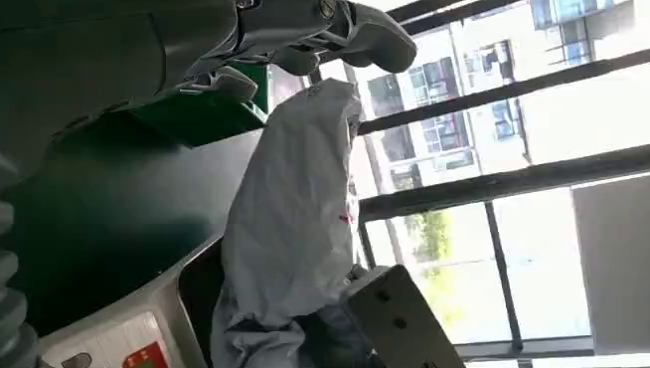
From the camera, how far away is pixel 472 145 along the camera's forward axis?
8.923ft

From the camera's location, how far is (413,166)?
9.373 feet

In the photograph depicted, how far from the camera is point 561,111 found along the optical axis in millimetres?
2529

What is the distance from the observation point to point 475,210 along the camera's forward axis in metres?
2.829

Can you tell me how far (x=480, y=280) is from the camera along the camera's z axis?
114.78 inches

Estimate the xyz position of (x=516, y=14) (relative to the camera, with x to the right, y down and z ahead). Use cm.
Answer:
(110.5, -97.9, 250.4)

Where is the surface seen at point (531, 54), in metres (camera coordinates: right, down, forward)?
(1.199, -0.754, 2.522)

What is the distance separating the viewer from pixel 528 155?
262.7cm

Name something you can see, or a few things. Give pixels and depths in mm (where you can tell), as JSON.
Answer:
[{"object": "scale", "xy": [120, 352], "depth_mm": 294}, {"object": "parcel", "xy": [294, 212]}]

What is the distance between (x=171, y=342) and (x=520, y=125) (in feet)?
8.764

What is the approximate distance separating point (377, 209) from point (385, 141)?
462 millimetres

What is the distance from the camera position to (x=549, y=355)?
2720 millimetres

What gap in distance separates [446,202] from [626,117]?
1089mm

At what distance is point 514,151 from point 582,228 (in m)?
0.591

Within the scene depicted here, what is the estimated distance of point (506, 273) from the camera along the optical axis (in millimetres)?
2818
